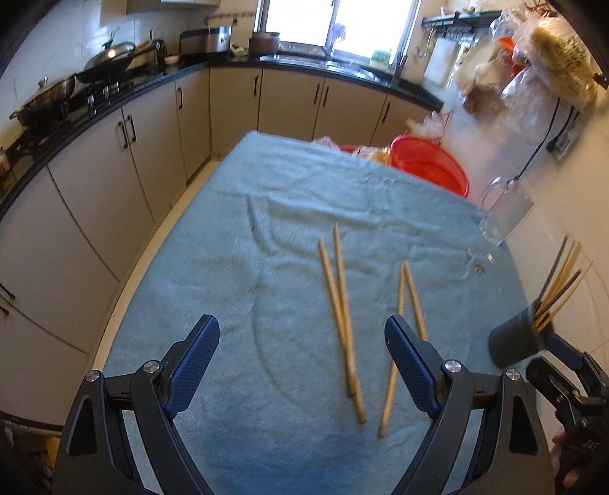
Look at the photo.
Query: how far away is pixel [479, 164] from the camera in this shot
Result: Roughly 70.5 centimetres.
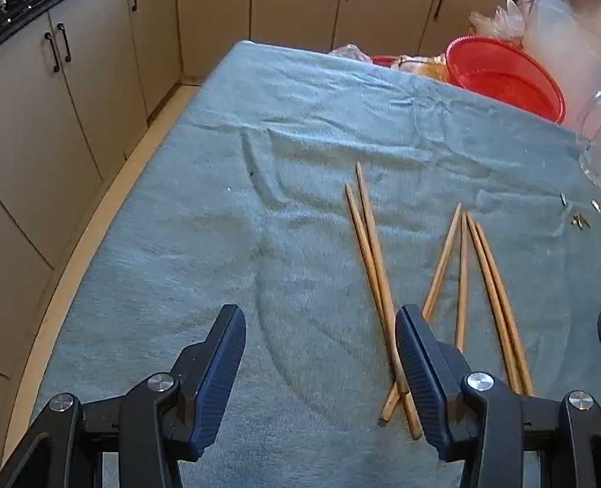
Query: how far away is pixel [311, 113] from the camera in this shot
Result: Roughly 41.2 centimetres.
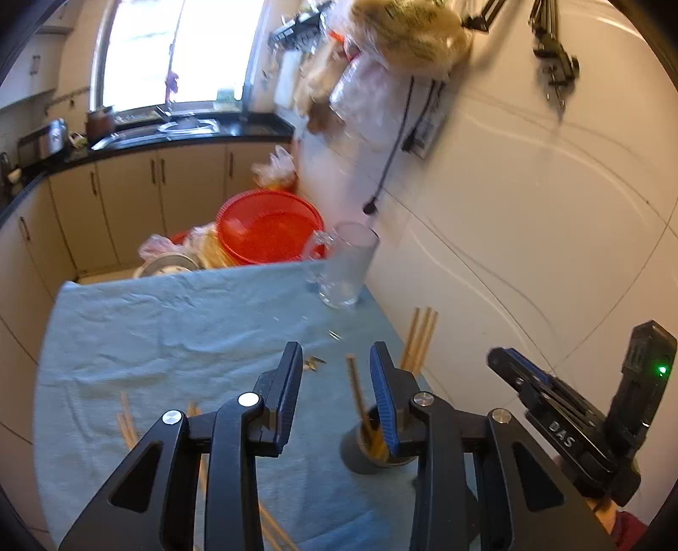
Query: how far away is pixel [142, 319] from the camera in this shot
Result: Roughly 35.9 centimetres.
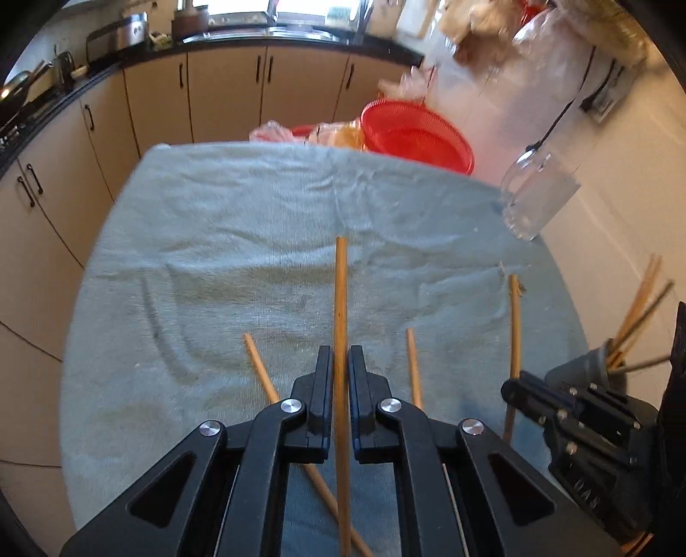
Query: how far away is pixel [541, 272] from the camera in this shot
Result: Roughly 34.9 centimetres.
